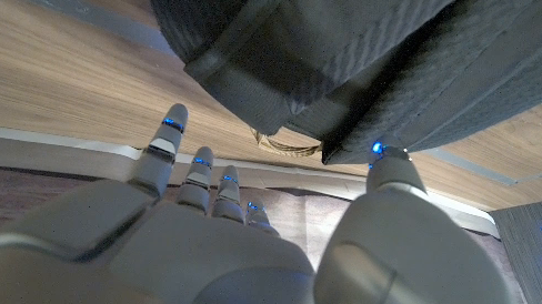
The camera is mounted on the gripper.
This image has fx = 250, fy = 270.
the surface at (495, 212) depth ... 68.3 cm
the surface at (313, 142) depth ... 23.0 cm
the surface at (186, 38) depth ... 13.0 cm
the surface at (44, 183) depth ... 27.5 cm
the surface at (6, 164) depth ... 27.3 cm
